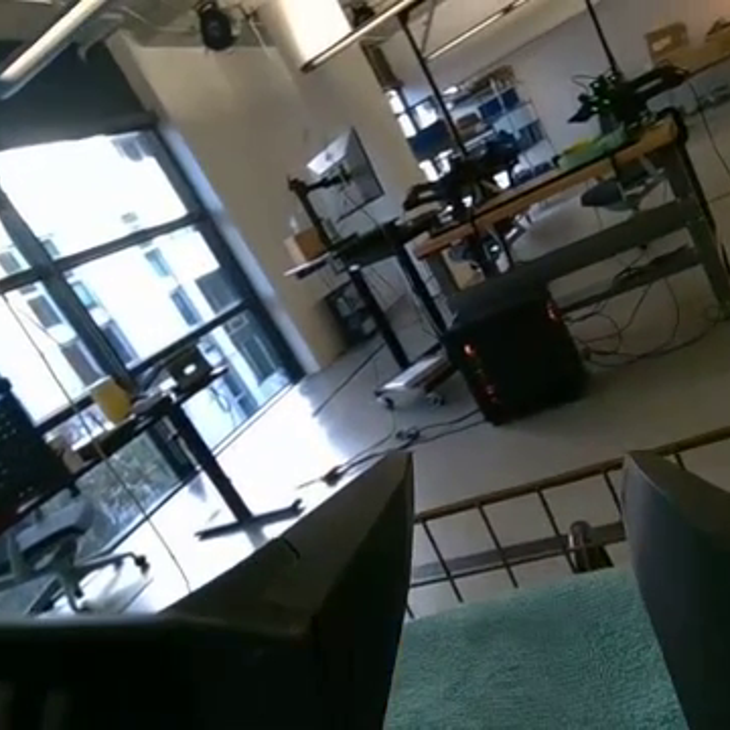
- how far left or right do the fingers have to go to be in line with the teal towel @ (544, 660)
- 2.0 cm right
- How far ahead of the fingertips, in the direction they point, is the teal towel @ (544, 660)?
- approx. 8.6 cm
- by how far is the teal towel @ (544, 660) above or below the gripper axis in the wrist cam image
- 12.3 cm down
